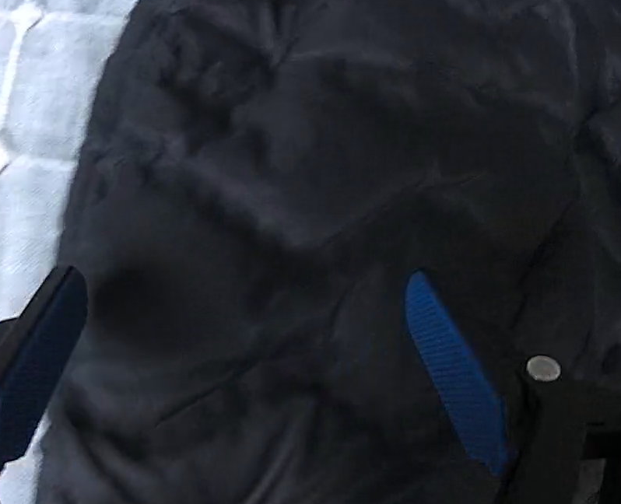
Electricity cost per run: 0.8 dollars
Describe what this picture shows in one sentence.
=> Two blue-padded gripper fingers are held over a wrinkled black piece of fabric that lies on a pale, patterned cloth surface.
The dark padded jacket at pixel x=380, y=126 to the point at x=589, y=152, how far?
=> about 12.7 cm
Give the depth of the dark padded jacket at pixel x=380, y=126 relative to the camera.
=> about 16.8 cm
does the point at x=589, y=152 sit closer to the lens than the point at x=575, y=316 does
=> no
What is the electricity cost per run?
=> 0.8 dollars
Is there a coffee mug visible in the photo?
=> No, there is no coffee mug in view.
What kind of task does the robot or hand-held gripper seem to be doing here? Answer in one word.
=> Folding
